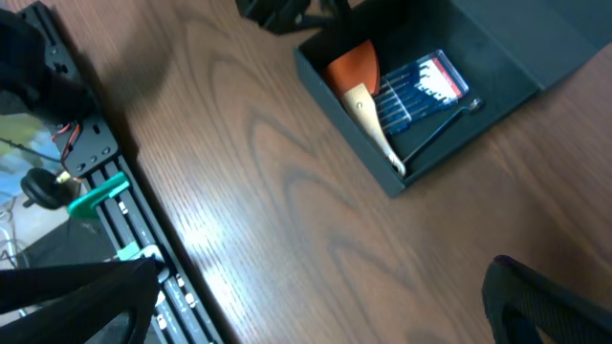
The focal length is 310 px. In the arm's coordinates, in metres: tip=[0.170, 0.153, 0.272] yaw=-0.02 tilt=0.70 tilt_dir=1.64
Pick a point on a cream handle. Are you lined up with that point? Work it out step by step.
Cream handle: pixel (358, 100)
Spot straight below the gripper: (320, 263)
Error right in the image: about 0.046 m
Error up in the image: about 0.189 m
Image right, in the arm's axes = (cos(yaw), sin(yaw)) = (cos(-0.02), sin(-0.02)) = (1.000, -0.020)
Image up, in the arm's axes = (-sin(yaw), cos(yaw)) = (0.020, 1.000)
Move = error right * image right + error up * image up = 0.046 * (1.000, -0.020) + 0.189 * (0.020, 1.000) = (0.050, 0.188) m
New position = tip + move = (0.170, 0.153) + (0.050, 0.188) = (0.220, 0.341) m
Length of the move = sqrt(0.050^2 + 0.188^2) = 0.195 m
Lined up (within 0.02 m)? 0.195 >= 0.02, so no
